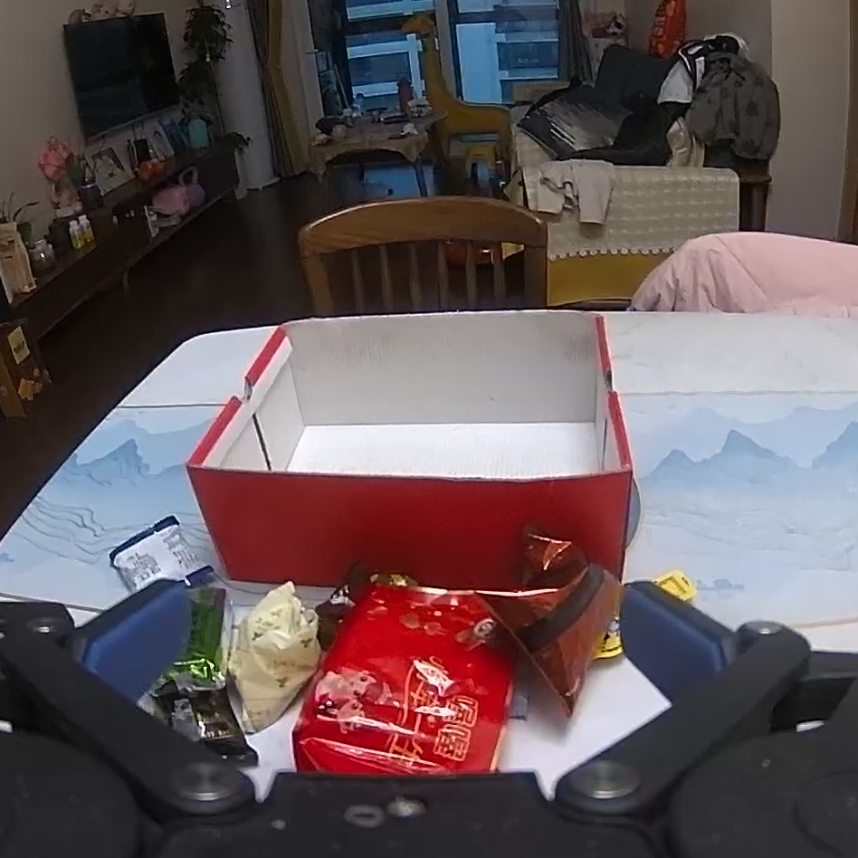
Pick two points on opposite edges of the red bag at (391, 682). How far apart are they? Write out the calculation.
Actual size ≈ 10.4 cm
Edges: (317, 674), (510, 697)
Size in pixels = √((510 − 317)² + (697 − 674)²) = 194 px
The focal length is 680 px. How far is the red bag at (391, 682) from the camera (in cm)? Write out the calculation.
Depth = focal length × actual size ÷ size in pixels = 680 × 10.4 ÷ 194 = 36.5 cm
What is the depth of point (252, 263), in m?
3.303
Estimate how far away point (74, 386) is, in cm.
241.3
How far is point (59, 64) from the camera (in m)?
2.837
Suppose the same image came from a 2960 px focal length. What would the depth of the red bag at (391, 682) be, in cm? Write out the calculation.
Depth = focal length × actual size ÷ size in pixels = 2960 × 10.4 ÷ 194 = 158.7 cm
